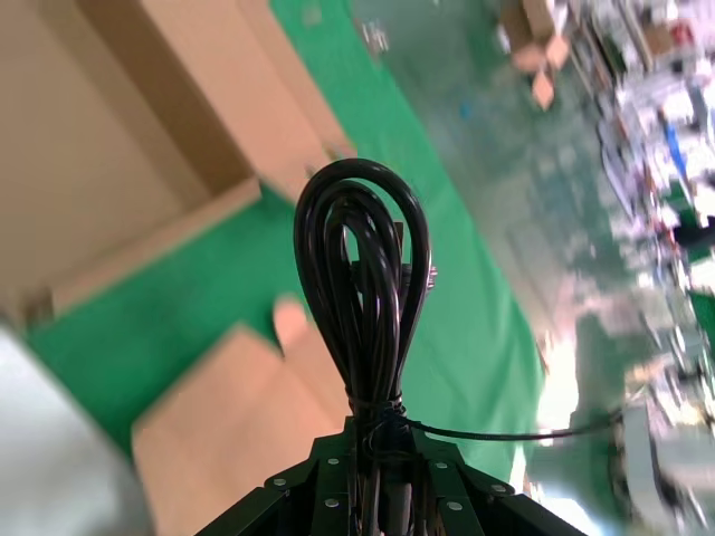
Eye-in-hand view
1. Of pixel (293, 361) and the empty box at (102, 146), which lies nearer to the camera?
The empty box at (102, 146).
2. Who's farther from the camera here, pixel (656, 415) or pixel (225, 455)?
Pixel (656, 415).
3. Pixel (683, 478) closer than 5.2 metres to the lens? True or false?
True.
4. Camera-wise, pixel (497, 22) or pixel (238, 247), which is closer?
Pixel (238, 247).
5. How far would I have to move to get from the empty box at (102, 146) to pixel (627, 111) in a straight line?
6.05 metres.
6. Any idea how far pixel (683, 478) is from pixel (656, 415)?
0.48 metres.
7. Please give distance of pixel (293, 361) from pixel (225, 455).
0.11 metres.
